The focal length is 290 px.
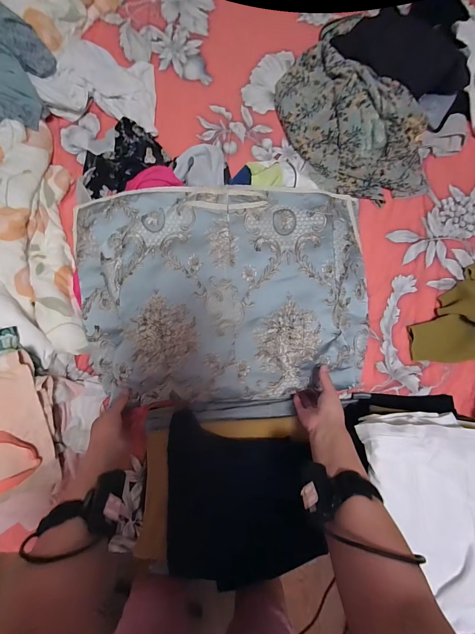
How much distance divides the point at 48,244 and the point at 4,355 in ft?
0.862

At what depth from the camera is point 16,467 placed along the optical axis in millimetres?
526

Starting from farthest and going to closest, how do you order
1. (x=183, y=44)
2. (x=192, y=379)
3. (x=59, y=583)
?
(x=183, y=44)
(x=192, y=379)
(x=59, y=583)

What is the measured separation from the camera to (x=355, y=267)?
2.070ft

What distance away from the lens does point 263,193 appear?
2.105 feet

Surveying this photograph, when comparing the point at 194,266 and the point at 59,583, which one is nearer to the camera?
the point at 59,583

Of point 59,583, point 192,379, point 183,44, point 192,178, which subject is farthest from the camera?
point 183,44

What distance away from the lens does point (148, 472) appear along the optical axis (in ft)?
1.852

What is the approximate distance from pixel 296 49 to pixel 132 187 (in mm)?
557

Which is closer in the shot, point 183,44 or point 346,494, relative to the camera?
point 346,494

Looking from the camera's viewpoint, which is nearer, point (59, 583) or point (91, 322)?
point (59, 583)

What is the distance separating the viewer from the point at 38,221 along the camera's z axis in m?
0.627

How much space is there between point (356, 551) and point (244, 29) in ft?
3.553

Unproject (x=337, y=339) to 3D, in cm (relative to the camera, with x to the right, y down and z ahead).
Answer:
(20.1, 4.6, 58.9)

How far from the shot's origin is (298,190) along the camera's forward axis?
0.660 metres

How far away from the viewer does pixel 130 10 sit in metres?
0.730

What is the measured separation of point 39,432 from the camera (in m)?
0.520

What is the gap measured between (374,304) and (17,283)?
2.484ft

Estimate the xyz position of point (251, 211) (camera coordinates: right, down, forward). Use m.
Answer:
(0.029, -0.222, 0.615)

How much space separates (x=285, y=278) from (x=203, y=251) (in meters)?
0.174

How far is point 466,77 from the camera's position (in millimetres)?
641

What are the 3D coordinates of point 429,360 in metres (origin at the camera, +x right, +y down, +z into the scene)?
(0.438, 0.099, 0.668)

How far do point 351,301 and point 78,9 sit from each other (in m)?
0.921
